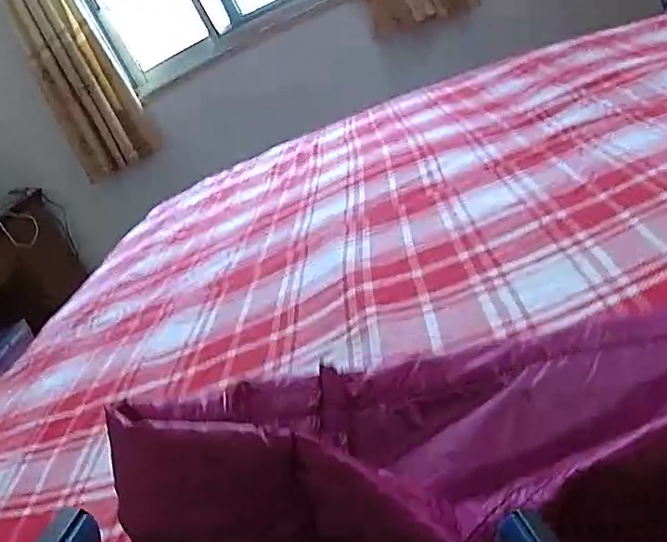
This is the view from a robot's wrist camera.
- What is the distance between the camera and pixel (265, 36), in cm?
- Roughly 192.4 cm.
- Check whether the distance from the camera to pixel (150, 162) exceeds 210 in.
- nope
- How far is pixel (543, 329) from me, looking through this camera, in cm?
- About 30.8 cm.
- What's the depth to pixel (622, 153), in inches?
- Depth: 18.4 in.
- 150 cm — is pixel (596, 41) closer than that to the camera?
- yep
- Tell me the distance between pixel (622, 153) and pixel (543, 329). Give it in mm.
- Somewhere around 260 mm.
